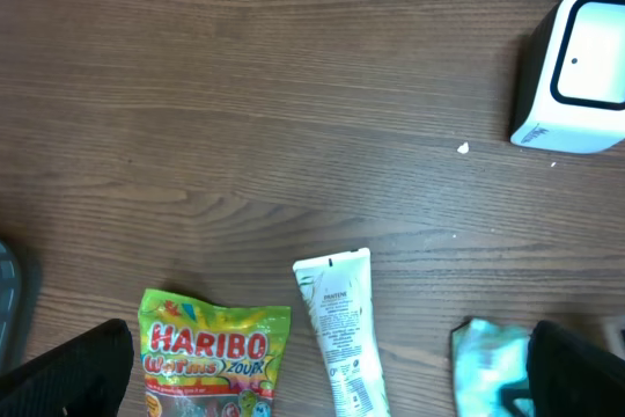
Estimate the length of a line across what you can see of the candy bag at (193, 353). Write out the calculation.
Real size: about 12.9 cm
Edges: (141, 353), (282, 353)
Apparent size = 282 - 141 = 141 px
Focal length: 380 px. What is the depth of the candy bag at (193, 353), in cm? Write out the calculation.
Depth = focal length * real size / apparent size = 380 * 12.9 / 141 = 34.8 cm
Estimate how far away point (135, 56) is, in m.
0.414
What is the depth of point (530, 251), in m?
0.371
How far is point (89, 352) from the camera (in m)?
0.074
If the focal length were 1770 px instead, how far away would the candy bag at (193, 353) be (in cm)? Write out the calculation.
Depth = focal length * real size / apparent size = 1770 * 12.9 / 141 = 161.9 cm
